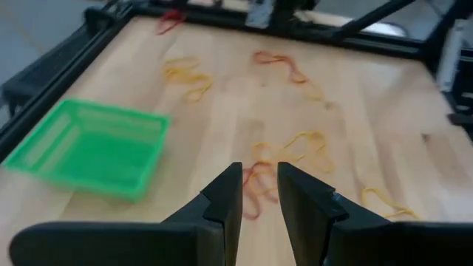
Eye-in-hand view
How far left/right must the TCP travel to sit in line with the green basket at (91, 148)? 222 millimeters left
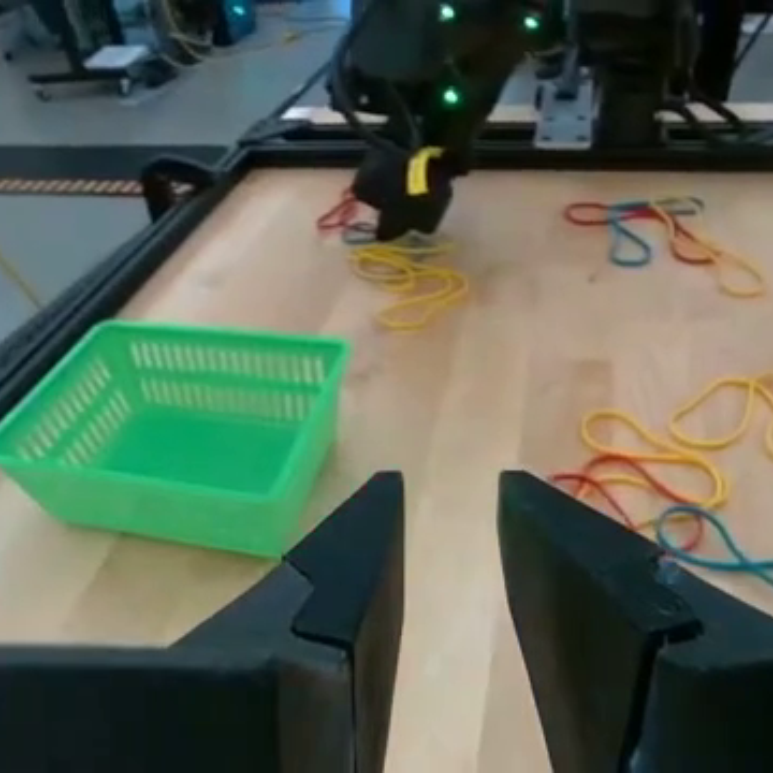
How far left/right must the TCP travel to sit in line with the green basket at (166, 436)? 138 millimeters left
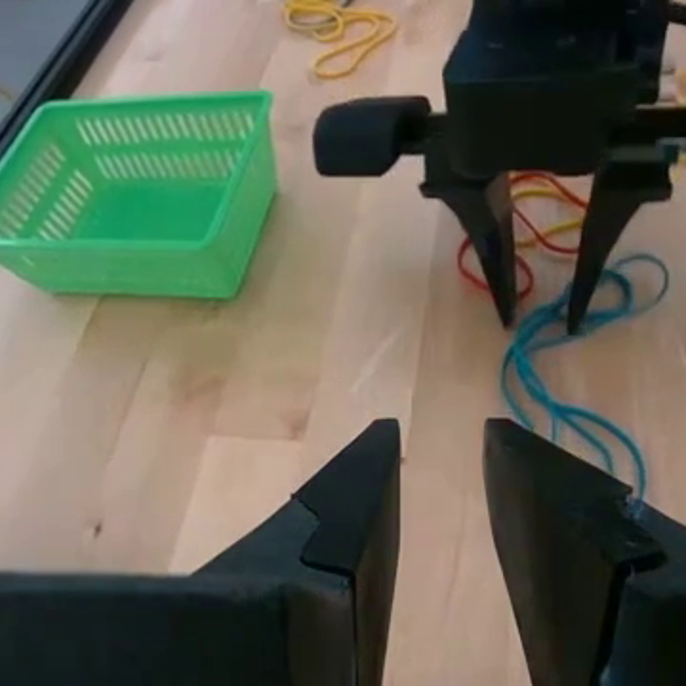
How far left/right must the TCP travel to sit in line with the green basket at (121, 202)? 178 millimeters left
